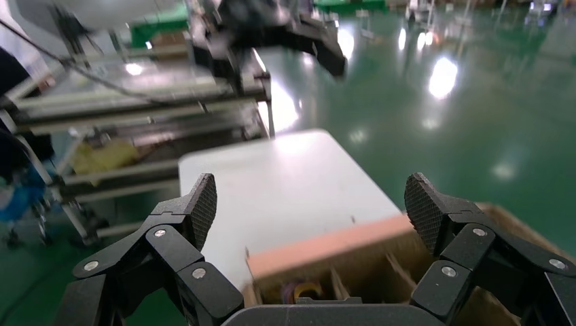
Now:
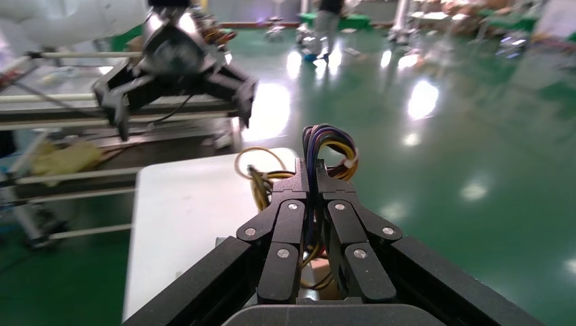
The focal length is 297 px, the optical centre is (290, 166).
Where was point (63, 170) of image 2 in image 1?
[103, 169]
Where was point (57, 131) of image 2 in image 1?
[91, 134]
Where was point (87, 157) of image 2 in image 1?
[124, 155]
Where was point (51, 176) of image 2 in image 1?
[93, 175]
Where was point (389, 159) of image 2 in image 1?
[417, 140]
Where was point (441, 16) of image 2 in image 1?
out of view
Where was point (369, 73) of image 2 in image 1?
[386, 55]
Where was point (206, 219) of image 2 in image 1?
[252, 203]
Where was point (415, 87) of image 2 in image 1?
[435, 65]
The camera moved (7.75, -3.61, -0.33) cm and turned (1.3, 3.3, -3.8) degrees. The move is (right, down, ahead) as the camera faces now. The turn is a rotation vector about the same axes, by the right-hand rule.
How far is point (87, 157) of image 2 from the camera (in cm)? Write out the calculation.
In image 1: (124, 155)
Lens distortion: small
With the camera's turn undone = (124, 155) rotated by (-1.3, -3.3, 3.8) degrees = (102, 150)
Disparity in x = 102 - 87 = 15 px
Pixels from centre = 102 - 290 = -188 px
Depth = (focal length * move right - pixels from centre * move ahead) / disparity = (297 * 7.75 - (-188) * (-0.33)) / 15 = (2301.75 - 62.04) / 15 = 2239.71 / 15 = 149.3 cm
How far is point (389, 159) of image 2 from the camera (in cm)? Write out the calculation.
In image 1: (417, 140)
Lens distortion: small
With the camera's turn undone = (417, 140) rotated by (-1.3, -3.3, 3.8) degrees = (398, 155)
Disparity in x = 398 - 389 = 9 px, too small to triangulate
Depth: about 246.1 cm
